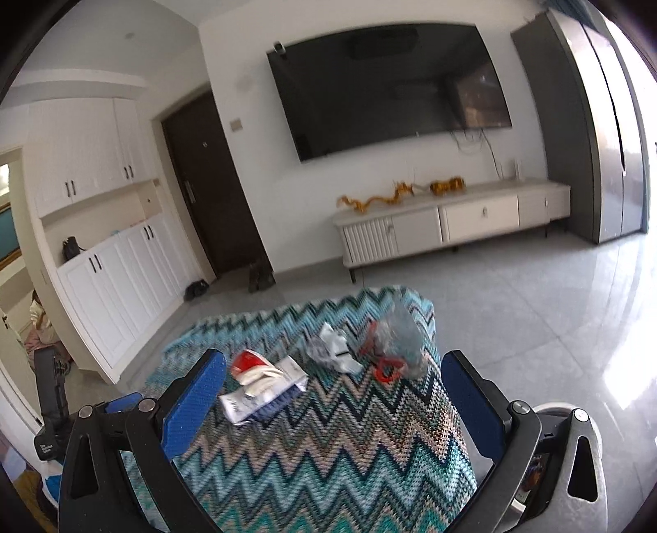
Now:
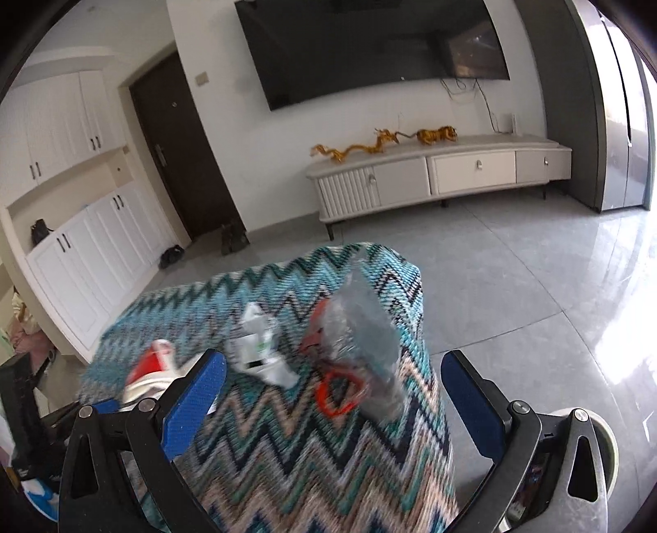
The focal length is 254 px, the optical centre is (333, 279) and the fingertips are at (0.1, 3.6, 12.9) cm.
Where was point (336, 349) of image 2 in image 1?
[385, 347]
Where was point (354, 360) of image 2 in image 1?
[396, 353]
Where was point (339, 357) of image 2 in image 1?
[387, 352]
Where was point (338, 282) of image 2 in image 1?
[379, 312]
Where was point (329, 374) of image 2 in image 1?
[381, 362]
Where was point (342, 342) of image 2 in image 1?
[388, 343]
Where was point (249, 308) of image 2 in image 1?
[325, 326]
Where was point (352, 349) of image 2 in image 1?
[394, 347]
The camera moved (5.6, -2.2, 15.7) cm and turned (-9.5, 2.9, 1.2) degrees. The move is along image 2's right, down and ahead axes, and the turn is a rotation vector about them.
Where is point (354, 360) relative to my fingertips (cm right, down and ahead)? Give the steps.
Match in image 1: (396, 353)
Lens distortion: too large to triangulate
Depth by eye ≈ 20.0 cm
Right of the camera ≈ 1.8 cm
Down from the camera ≈ 6.6 cm
From the fingertips = (right, down, depth) - fingertips = (1.8, 6.6, 20.0) - (0.1, 3.6, 12.9) = (1.7, 3.0, 7.1) cm
Between the fingers? no
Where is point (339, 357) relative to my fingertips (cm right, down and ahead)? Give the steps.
Match in image 1: (387, 352)
Lens distortion: small
With the camera's turn undone = (387, 352) rotated by (9.5, -2.9, -1.2) degrees = (373, 307)
Disparity in y = 307 - 357 = -50 px
Pixels from centre = 307 - 279 = 28 px
Depth = (focal length · move down - pixels from centre · move ahead) / disparity = (254 · (-2.2) - 28 · 15.7) / (-50) = (-558.8 - 439.6) / (-50) = -998.4 / (-50) = 20.0 cm
Right of the camera ≈ 0.5 cm
Down from the camera ≈ 6.4 cm
From the fingertips = (right, down, depth) - fingertips = (0.5, 6.4, 20.0) - (0.1, 3.6, 12.9) = (0.4, 2.8, 7.1) cm
Between the fingers? no
